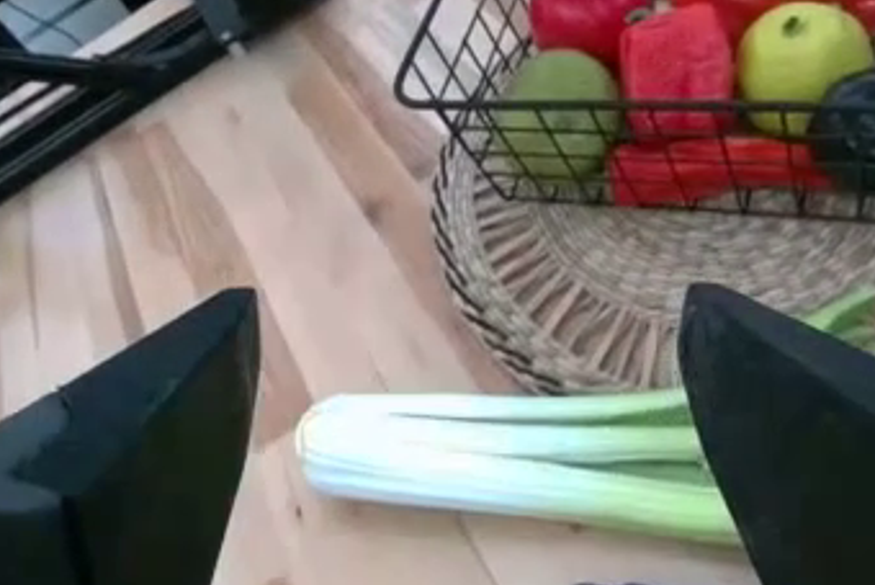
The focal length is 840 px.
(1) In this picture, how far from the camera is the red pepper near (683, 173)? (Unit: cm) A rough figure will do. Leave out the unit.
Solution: 47
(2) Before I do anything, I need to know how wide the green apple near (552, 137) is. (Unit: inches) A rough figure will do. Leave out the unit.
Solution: 3
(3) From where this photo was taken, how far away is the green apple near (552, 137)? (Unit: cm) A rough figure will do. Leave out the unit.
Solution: 49
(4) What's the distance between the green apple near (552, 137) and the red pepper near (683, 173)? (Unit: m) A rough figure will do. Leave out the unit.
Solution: 0.08
